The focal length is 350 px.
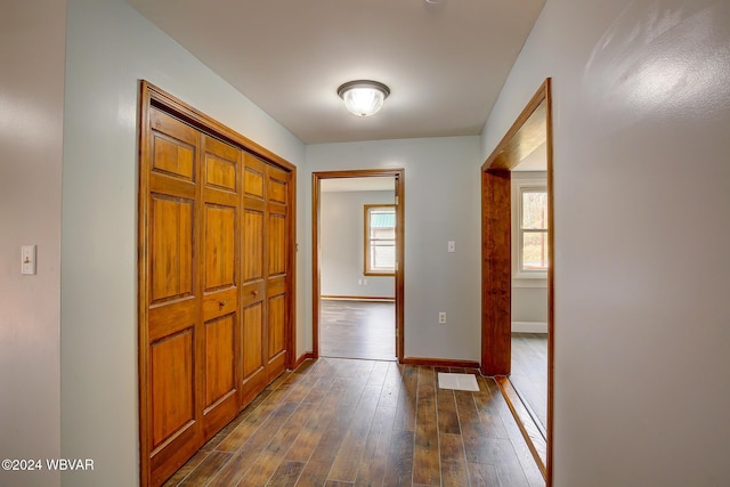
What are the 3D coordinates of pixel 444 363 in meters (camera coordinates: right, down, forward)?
(0.82, 1.24, 3.63)

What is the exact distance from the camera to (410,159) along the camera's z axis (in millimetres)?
3750

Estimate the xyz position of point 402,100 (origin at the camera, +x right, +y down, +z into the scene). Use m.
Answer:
(0.29, -1.12, 2.76)

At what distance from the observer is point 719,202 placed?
70 cm

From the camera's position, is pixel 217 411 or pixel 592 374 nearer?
pixel 592 374

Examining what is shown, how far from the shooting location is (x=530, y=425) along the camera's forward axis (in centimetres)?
236

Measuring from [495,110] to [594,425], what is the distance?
2365 mm

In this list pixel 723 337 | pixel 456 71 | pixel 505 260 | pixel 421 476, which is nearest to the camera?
pixel 723 337

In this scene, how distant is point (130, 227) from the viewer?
1631 millimetres

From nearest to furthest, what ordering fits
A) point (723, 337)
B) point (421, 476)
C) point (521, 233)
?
1. point (723, 337)
2. point (421, 476)
3. point (521, 233)

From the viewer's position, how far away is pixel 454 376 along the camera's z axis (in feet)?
11.0

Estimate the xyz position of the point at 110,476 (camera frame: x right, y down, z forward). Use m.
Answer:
(-1.10, 1.00, 1.52)

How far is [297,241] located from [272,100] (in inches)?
56.0

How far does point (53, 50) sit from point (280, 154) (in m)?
2.00

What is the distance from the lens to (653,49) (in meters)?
0.88

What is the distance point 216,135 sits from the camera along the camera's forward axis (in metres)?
2.33

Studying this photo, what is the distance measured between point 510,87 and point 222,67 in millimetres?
1863

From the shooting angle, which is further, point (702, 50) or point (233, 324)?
point (233, 324)

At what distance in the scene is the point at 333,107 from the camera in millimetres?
2893

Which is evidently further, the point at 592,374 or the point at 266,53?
the point at 266,53

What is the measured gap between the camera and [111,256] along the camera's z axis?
1.53 meters

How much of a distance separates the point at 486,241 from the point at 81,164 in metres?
3.04

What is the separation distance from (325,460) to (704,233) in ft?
6.76
